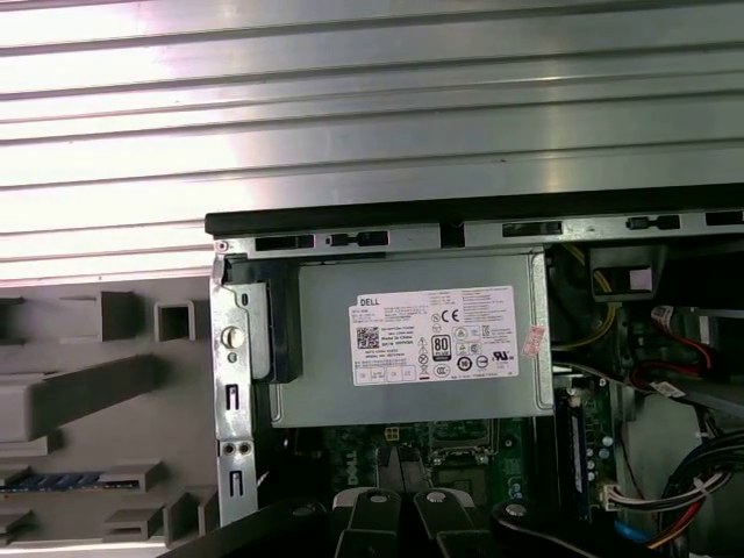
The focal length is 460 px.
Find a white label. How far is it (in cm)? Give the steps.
Pixel: (456, 334)
Opposite edges: (352, 341), (515, 331)
Size in the image = sqrt((515 - 352)^2 + (341 - 331)^2) = 163 px
Physical size: about 7.7 cm
Distance = focal length * physical size / size in the image = 460 * 7.7 / 163 = 21.7 cm
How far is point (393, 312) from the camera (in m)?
0.216
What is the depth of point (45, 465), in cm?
37.2
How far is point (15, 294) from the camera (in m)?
0.378
